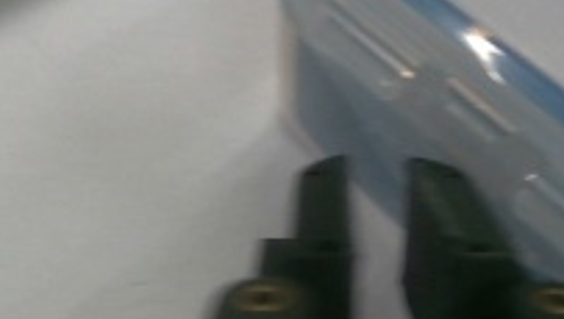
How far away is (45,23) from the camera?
18.4 cm

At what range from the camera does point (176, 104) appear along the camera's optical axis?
16.8cm

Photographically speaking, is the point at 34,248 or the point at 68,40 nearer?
the point at 34,248

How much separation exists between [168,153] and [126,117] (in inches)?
0.64

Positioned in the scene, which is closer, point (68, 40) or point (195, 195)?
point (195, 195)

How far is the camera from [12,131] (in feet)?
0.533

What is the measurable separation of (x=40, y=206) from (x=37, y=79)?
4.0 cm

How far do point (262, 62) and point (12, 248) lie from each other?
8.2 centimetres

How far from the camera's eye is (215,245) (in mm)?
145

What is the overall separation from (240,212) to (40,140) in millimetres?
55

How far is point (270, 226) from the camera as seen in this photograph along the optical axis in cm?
14.8

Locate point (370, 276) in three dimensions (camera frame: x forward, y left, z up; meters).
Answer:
(0.136, -0.021, -0.027)

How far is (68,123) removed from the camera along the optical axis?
0.539 feet

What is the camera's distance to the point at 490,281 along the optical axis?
0.251ft

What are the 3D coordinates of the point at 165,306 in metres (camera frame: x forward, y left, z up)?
(0.137, 0.026, -0.033)

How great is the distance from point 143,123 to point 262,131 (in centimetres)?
3.1

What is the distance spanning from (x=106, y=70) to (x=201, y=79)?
26 mm

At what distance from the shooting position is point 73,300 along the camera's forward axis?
0.137 m

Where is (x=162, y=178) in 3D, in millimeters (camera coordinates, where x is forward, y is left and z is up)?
(155, 30, -5)

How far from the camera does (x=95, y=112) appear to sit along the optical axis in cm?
16.6
